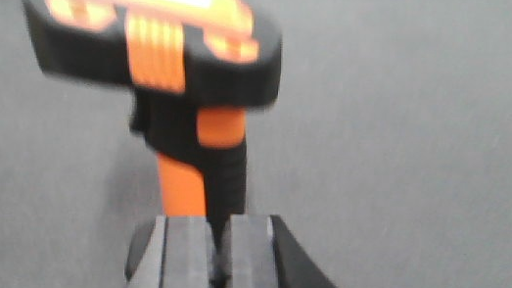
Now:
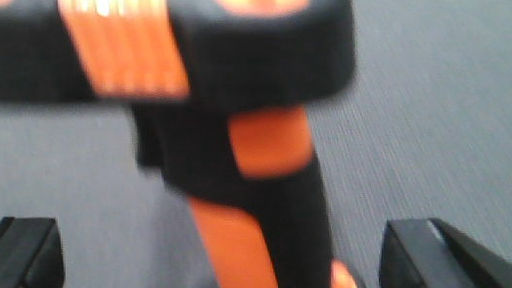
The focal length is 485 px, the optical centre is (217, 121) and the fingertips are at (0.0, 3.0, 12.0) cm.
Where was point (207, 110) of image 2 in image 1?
[191, 102]
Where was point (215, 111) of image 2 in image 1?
[195, 103]
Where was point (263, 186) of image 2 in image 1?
[210, 152]
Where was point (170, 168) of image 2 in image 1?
[154, 133]
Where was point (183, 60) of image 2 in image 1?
[185, 74]
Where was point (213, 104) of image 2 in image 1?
[196, 99]
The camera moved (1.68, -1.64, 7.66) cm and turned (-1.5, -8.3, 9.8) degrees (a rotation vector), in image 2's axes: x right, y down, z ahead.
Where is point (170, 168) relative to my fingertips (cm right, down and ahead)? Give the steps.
In image 1: (154, 133)
Lens distortion: small
With the camera's turn undone = (154, 133) rotated by (1.5, 8.3, -9.8) degrees = (226, 125)
Shift in x = 226 − 170 = 56 px
Pixels from centre = 226 − 217 = 9 px
Depth = (focal length × move right − pixels from centre × move ahead) / shift = (485 × 1.68 − 9 × 7.66) / 56 = (814.8 − 68.94) / 56 = 745.86 / 56 = 13.3 cm
Right of the camera = (x − centre x) × depth / focal length = (170 − 217) × 13.3 / 485 = -1.3 cm
Down from the camera = (y − centre y) × depth / focal length = (168 − 121) × 13.3 / 485 = 1.3 cm
From the fingertips = (right, down, depth) − fingertips = (-1.3, 1.3, 13.3) − (0.0, 3.0, 12.0) = (-1.3, -1.7, 1.3) cm
Between the fingers? no
